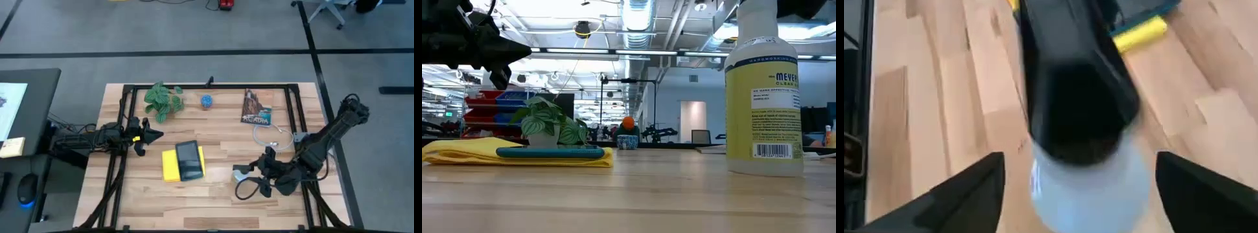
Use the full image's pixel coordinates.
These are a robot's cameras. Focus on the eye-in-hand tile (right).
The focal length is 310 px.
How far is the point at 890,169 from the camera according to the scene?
33.6cm

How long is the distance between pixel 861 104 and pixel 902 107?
60 mm

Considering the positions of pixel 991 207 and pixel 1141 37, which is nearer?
pixel 991 207

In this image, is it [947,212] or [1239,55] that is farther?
[1239,55]

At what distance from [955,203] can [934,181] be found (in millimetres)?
278

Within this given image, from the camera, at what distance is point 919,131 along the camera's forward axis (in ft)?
1.161

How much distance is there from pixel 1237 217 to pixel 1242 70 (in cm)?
32.0

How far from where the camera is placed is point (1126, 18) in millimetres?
369

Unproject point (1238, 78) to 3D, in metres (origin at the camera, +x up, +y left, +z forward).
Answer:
(0.041, -0.203, 0.324)

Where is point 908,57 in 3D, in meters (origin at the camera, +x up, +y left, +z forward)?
(0.080, 0.193, 0.415)

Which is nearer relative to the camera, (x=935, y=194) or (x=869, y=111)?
(x=935, y=194)

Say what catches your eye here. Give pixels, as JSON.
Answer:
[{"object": "bottle", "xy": [1090, 194]}]

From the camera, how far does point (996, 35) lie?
40.9 centimetres

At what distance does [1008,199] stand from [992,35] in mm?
224

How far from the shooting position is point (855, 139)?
0.335 m

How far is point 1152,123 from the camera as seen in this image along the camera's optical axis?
31.5 cm

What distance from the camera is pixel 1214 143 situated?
29.4 centimetres

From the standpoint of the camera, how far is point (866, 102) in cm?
38.8
